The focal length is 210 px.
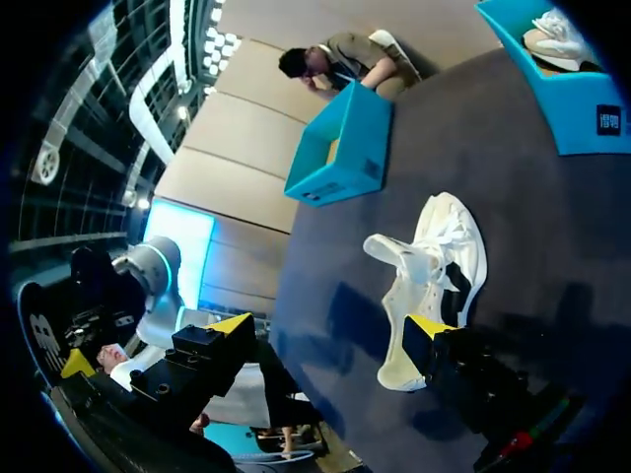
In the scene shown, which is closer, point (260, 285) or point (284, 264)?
point (284, 264)

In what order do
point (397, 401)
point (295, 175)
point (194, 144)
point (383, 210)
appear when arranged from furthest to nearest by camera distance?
point (194, 144)
point (295, 175)
point (383, 210)
point (397, 401)

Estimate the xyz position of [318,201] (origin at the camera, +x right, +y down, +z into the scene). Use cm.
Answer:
(-3.7, -14.2, 71.0)

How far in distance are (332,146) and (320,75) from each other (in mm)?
722

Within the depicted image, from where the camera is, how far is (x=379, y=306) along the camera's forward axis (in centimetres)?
40.1

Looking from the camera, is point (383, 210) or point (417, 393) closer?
point (417, 393)

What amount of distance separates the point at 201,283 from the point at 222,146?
1432mm

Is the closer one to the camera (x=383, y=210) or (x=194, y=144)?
(x=383, y=210)

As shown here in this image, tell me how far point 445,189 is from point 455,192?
23 mm

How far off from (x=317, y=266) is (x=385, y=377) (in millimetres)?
486

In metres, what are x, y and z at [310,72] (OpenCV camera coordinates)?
(-0.111, -0.966, 0.886)

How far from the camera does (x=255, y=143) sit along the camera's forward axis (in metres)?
2.034

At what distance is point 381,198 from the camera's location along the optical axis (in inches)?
18.80

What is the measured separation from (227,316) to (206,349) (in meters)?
2.144

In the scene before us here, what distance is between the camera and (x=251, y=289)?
6.449 ft

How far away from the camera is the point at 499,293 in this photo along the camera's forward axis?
0.206m

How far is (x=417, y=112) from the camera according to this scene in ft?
1.356

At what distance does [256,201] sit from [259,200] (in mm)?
34

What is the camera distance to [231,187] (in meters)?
1.856

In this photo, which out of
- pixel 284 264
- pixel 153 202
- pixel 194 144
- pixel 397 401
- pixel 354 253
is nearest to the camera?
pixel 397 401

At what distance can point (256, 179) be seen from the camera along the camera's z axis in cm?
203.6

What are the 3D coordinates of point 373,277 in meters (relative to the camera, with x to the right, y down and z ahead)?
(0.094, 0.076, 0.440)

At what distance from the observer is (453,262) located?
23.0cm
